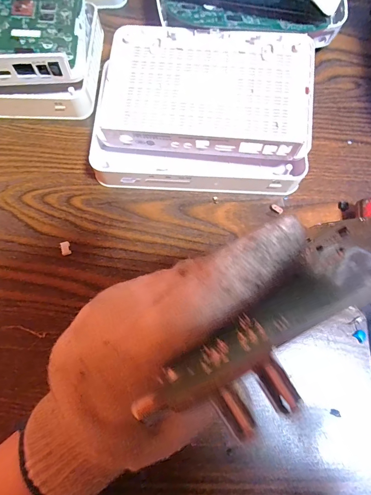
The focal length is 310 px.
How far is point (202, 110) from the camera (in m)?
0.255
